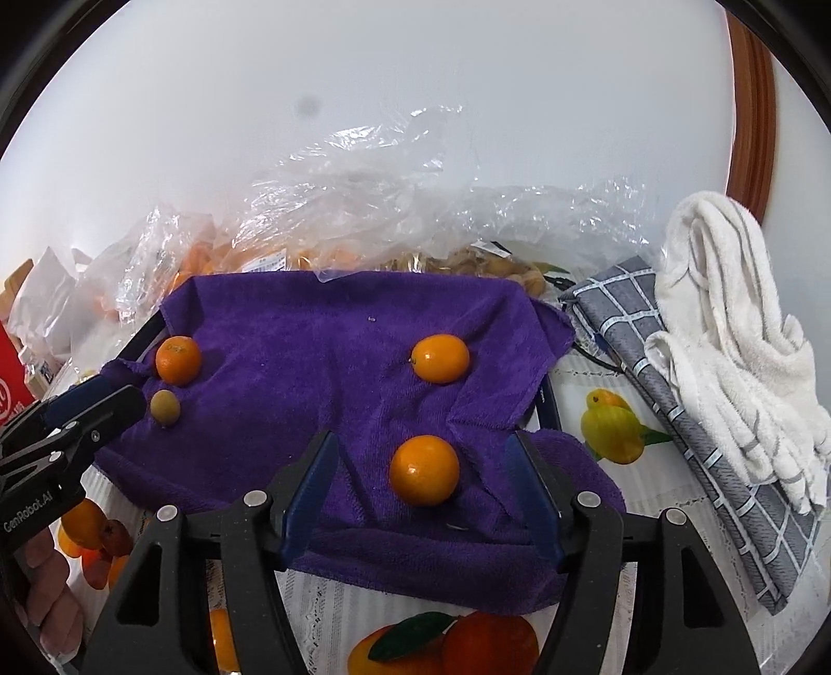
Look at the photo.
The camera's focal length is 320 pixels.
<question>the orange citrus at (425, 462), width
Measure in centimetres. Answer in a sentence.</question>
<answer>To fit around the orange citrus at (425, 462), the fingers should spread 3 cm.</answer>
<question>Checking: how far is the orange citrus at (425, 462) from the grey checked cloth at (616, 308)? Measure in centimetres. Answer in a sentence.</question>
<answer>The orange citrus at (425, 462) and the grey checked cloth at (616, 308) are 20 cm apart.</answer>
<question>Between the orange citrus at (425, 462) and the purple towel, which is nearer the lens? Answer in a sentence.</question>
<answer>Measured from the camera, the closer of the purple towel and the orange citrus at (425, 462) is the orange citrus.</answer>
